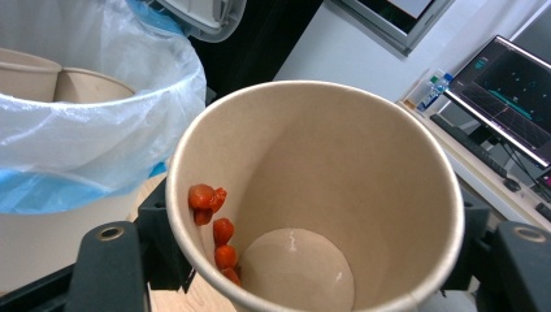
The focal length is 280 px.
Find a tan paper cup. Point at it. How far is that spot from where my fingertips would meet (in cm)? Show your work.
Where the fingertips would meet: at (297, 172), depth ≈ 11.2 cm
Tan paper cup: at (329, 168), depth ≈ 12.4 cm
Forward = object depth - fingertip depth = 12.4 - 11.2 = 1.2 cm
Right of the fingertips ≈ 1.5 cm
Down from the fingertips ≈ -0.1 cm
Total distance = sqrt(forward^2 + right^2 + down^2) = sqrt(1.2^2 + 1.5^2 + (-0.1)^2) = 1.9 cm
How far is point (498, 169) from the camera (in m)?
1.30
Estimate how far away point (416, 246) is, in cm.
7.7
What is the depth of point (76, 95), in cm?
24.2
